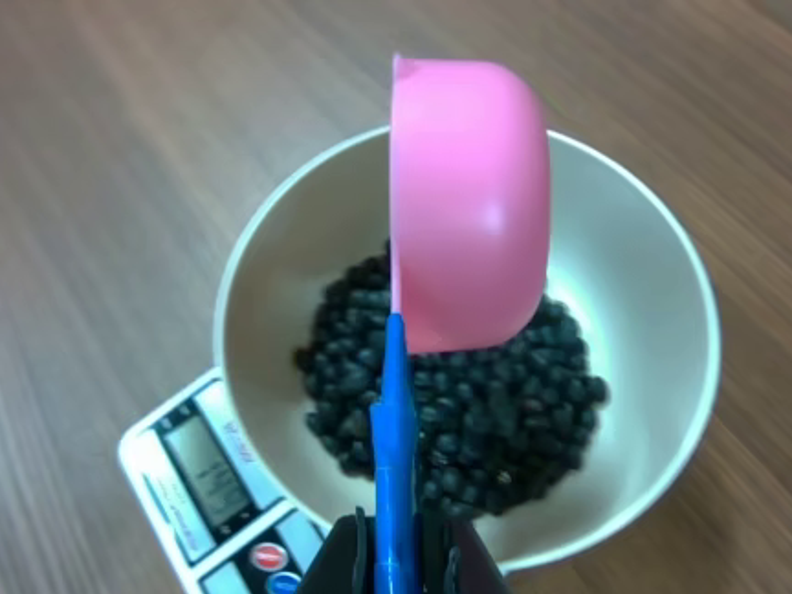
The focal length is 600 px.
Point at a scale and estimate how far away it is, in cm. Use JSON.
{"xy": [241, 539], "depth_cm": 25.5}
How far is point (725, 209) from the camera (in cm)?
33.2
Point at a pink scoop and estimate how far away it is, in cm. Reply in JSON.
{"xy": [470, 138], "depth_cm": 12.2}
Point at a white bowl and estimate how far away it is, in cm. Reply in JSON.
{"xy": [627, 275], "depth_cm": 23.4}
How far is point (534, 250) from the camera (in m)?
0.125
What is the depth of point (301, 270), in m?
0.246
